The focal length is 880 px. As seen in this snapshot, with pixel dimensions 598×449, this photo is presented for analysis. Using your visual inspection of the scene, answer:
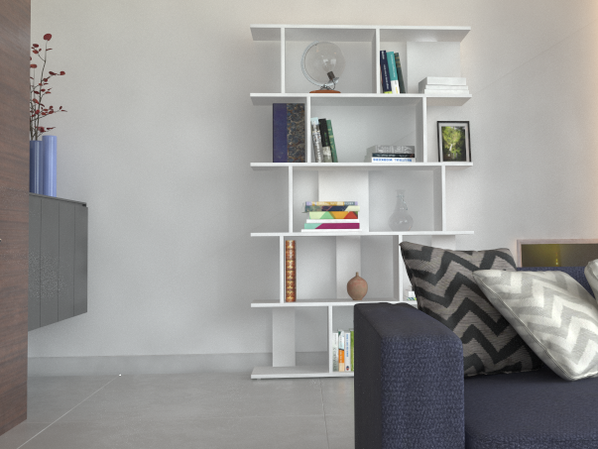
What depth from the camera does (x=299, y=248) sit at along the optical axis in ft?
15.8

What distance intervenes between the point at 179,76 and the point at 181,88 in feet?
0.22

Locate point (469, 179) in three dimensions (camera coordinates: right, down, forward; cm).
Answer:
(95, -25, 480)

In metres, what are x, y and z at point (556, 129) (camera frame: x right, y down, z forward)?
(1.45, -0.53, 4.81)

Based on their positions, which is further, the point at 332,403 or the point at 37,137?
the point at 37,137

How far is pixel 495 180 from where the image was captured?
481 cm

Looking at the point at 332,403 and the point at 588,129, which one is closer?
the point at 332,403

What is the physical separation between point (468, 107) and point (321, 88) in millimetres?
857

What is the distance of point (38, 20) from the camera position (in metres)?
4.83

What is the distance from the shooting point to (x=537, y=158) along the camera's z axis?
4.81 metres

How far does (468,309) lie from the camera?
242cm

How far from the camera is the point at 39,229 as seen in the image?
392cm

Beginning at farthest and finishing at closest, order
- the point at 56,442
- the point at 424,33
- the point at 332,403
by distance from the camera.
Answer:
1. the point at 424,33
2. the point at 332,403
3. the point at 56,442

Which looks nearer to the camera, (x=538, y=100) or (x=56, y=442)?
(x=56, y=442)

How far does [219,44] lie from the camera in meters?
4.83

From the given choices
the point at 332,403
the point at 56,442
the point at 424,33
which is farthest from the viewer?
the point at 424,33

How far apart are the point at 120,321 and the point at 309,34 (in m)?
1.84

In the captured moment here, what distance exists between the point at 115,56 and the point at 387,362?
346 cm

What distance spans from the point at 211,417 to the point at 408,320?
5.65ft

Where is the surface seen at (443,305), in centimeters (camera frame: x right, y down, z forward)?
(40, 23, 242)

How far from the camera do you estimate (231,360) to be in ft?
15.7

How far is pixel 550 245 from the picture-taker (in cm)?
479

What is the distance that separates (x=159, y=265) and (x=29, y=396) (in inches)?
39.0
